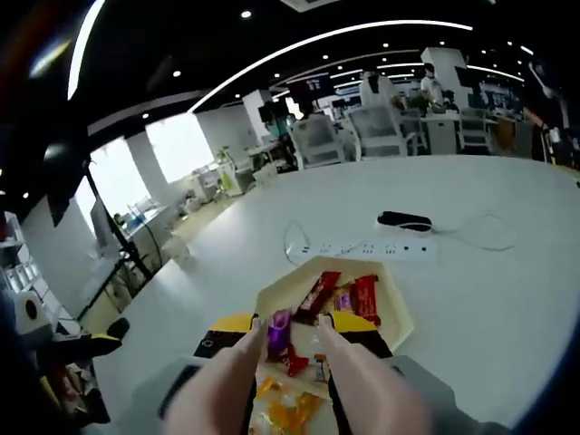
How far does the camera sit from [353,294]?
240mm

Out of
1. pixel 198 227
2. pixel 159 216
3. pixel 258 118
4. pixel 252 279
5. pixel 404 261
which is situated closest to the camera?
pixel 404 261

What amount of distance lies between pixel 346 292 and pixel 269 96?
6.808 metres

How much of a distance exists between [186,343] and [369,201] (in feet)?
1.718

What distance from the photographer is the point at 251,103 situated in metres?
5.340

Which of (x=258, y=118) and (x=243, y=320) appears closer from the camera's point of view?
(x=243, y=320)

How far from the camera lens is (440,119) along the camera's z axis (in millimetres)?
1578

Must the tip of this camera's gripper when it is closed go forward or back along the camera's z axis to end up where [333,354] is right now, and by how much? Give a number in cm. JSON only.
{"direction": "back", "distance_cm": 5.4}

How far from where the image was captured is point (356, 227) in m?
0.397

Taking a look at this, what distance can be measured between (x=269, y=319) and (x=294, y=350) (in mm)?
66

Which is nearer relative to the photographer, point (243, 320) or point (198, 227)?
point (243, 320)

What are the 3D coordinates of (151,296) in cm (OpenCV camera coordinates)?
(-40.7, 20.8, 41.2)

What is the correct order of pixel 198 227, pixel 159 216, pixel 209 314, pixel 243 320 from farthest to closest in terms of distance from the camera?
pixel 198 227 > pixel 159 216 > pixel 209 314 > pixel 243 320

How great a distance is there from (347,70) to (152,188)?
6.636 meters

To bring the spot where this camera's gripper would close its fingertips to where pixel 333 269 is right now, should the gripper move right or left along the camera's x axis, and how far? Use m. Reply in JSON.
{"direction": "right", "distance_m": 0.052}

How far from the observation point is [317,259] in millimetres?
309

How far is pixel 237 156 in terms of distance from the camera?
11.546 feet

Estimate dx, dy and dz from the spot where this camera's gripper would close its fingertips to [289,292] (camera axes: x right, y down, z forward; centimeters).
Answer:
(-1.8, 5.2, 16.4)

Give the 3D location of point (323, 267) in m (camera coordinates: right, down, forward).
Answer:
(0.049, 0.071, 0.305)

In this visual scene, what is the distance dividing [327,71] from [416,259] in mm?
6460

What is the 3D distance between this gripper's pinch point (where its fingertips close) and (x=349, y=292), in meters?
0.135

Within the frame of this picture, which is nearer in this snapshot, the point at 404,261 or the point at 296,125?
the point at 404,261

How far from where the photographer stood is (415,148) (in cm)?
143.6

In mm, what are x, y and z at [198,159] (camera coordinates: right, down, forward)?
(-2670, -1805, 4679)

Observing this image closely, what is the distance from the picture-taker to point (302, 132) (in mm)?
1819

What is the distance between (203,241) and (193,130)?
5.407m

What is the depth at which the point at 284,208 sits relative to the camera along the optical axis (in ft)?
1.998
